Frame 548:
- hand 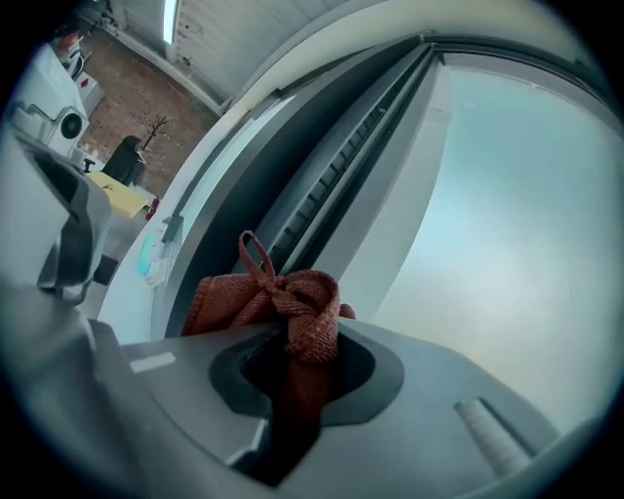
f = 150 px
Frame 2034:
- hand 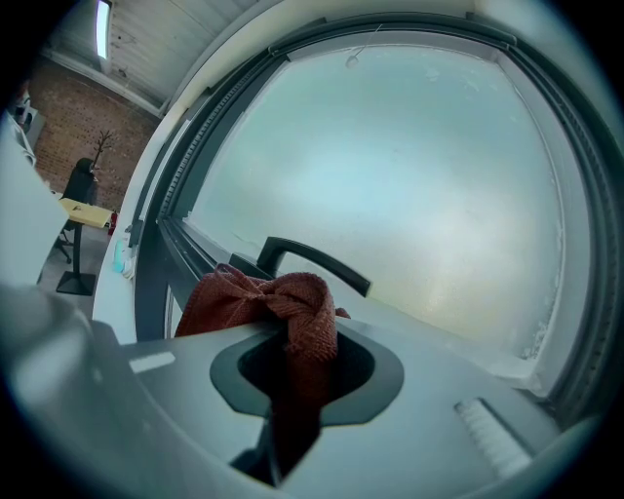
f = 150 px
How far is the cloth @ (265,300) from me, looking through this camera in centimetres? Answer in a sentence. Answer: The estimated depth of the cloth @ (265,300) from the camera is 8.6 cm.
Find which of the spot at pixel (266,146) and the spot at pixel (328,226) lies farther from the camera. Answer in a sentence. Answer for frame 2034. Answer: Between the spot at pixel (328,226) and the spot at pixel (266,146), the one that lies farther from the camera is the spot at pixel (266,146).
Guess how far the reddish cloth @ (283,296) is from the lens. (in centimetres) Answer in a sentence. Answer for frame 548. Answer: Relative to the camera, the reddish cloth @ (283,296) sits at a depth of 8.5 cm.
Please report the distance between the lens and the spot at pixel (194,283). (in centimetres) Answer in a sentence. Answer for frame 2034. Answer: The z-distance from the camera to the spot at pixel (194,283) is 14.6 cm.
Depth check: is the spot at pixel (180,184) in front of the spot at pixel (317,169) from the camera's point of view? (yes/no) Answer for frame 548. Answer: No
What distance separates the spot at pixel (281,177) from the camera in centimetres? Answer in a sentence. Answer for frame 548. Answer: Looking through the camera, the spot at pixel (281,177) is about 11.0 cm away.
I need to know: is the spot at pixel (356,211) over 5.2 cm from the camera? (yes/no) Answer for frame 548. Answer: Yes
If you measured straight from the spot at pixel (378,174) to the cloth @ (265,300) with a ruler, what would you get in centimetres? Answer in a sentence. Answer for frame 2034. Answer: A string stretched from the spot at pixel (378,174) to the cloth @ (265,300) would measure 17.8 cm.
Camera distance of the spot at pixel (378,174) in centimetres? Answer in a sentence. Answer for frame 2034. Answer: The distance between the lens and the spot at pixel (378,174) is 16.0 cm.
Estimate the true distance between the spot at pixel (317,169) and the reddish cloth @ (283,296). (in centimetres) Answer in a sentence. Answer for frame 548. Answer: The distance from the spot at pixel (317,169) to the reddish cloth @ (283,296) is 8.8 cm.
